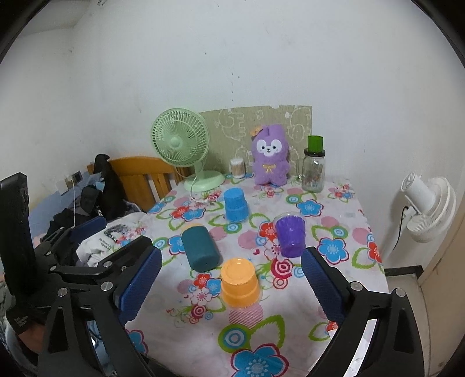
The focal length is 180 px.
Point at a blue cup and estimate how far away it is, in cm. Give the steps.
Position in the image: (236, 207)
Endpoints: (234, 187), (237, 222)
Size in pixels = sqrt((237 - 234)^2 + (222 - 187)^2) = 35 px
Actual size: about 9.3 cm
Depth = focal length * actual size / size in pixels = 180 * 9.3 / 35 = 47.8 cm
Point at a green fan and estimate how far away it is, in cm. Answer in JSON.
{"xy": [180, 132], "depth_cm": 53.3}
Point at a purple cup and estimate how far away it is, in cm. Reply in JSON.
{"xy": [289, 225], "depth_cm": 35.5}
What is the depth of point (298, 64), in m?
0.473
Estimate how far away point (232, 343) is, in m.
0.213
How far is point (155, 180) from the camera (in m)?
0.918
